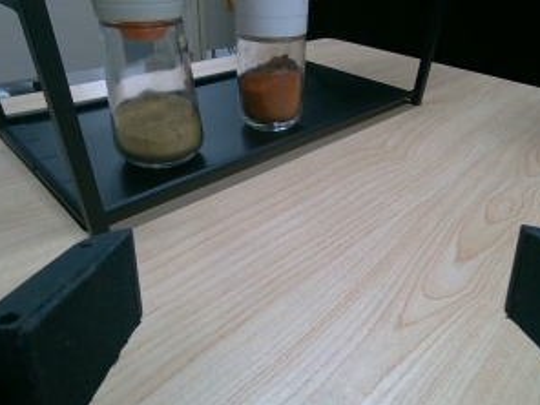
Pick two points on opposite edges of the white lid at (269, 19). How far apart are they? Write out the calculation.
Physical span ≈ 6.0 cm
Edge pixels: (236, 19), (305, 19)
Span in the image = 305 - 236 = 69 px
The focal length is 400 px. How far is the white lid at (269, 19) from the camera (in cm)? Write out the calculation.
Depth = focal length · physical span / span in the image = 400 · 6.0 / 69 = 34.8 cm
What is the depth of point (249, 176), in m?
0.341
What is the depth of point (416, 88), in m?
0.486
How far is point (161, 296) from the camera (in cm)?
22.4
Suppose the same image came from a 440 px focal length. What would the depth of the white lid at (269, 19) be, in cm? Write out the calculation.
Depth = focal length · physical span / span in the image = 440 · 6.0 / 69 = 38.3 cm
